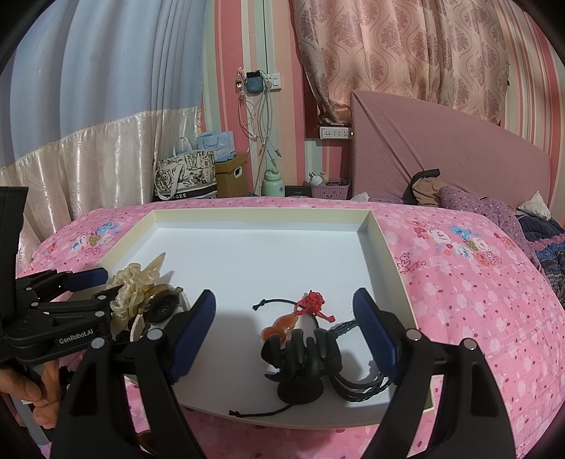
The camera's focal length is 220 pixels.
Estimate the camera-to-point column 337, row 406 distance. about 4.2 in
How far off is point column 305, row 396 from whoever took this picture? about 4.4 in
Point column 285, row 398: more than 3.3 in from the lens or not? yes
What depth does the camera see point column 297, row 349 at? about 4.2 in
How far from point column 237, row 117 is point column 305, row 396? about 45.6 in
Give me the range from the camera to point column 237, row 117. about 39.4 in
